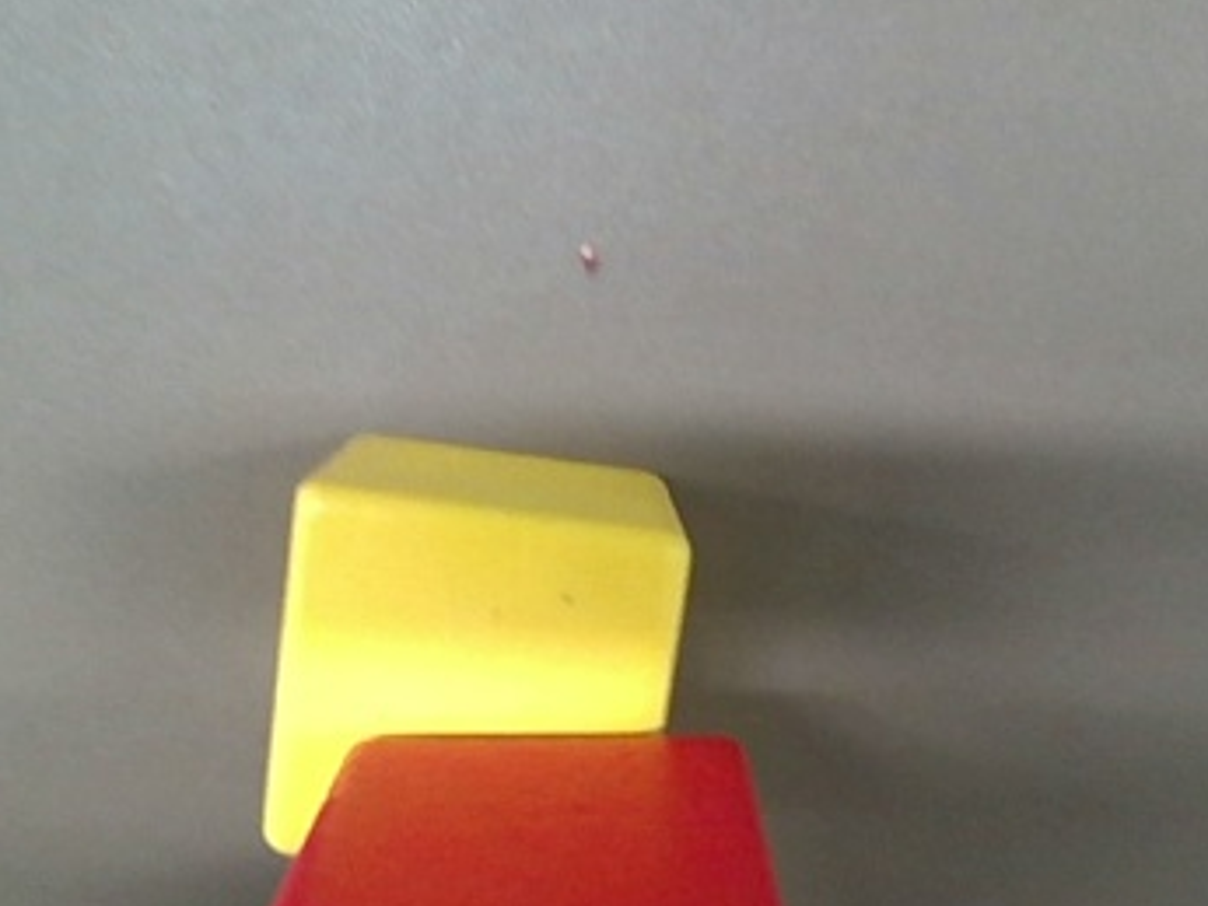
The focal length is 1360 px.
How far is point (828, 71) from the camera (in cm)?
19.7
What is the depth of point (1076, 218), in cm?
20.4
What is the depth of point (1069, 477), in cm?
21.3
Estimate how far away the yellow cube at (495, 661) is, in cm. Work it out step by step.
Physical size ~ 5.0 cm
Endpoints: (281, 640), (675, 679)
Apparent size = sqrt((675 - 281)**2 + (679 - 640)**2) = 396 px
Distance = focal length * physical size / apparent size = 1360 * 5.0 / 396 = 17.2 cm
